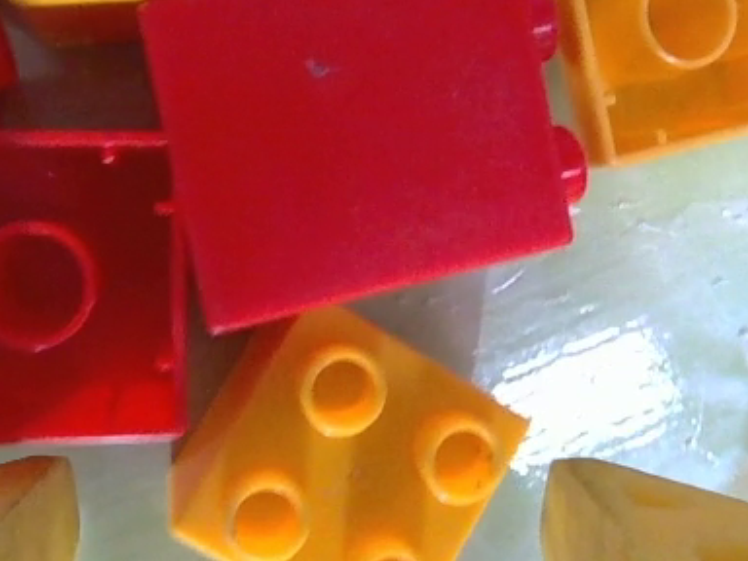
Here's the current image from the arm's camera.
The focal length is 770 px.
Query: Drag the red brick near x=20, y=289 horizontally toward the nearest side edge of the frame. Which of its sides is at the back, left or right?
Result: Right
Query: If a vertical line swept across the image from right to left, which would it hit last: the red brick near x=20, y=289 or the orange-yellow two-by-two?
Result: The red brick
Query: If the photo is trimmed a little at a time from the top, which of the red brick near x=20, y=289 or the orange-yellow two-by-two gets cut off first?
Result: The red brick
